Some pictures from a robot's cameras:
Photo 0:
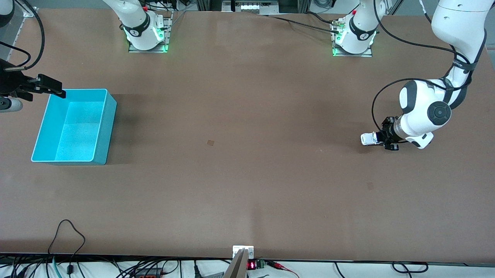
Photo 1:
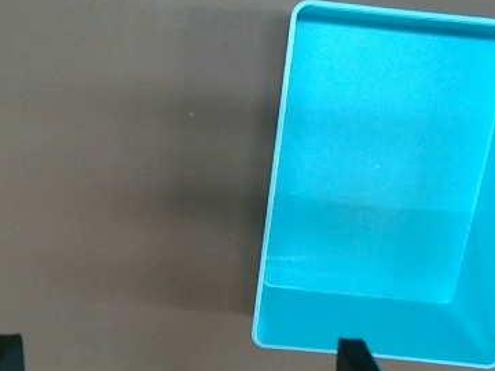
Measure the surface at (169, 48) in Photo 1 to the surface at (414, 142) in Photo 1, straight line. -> 26.8 centimetres
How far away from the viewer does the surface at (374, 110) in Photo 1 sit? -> 54.5 centimetres
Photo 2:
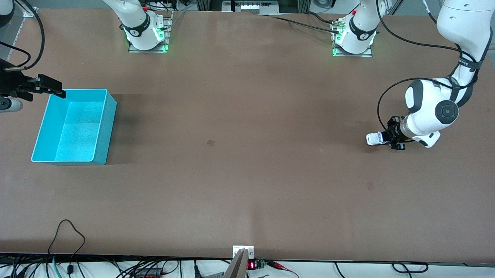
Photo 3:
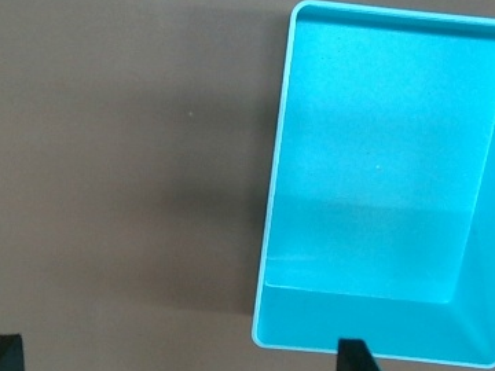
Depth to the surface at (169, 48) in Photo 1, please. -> 52.4 centimetres
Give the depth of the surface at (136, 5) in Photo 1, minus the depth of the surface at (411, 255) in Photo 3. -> -8.5 centimetres
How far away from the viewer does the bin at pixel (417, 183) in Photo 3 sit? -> 57.1 centimetres
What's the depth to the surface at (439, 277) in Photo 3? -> 60.4 centimetres
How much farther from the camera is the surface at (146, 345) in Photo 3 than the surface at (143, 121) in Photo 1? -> 8.3 centimetres
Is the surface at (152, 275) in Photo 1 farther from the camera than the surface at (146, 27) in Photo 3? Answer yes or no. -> yes
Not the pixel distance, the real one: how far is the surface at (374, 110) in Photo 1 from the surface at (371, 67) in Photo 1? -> 4.3 centimetres
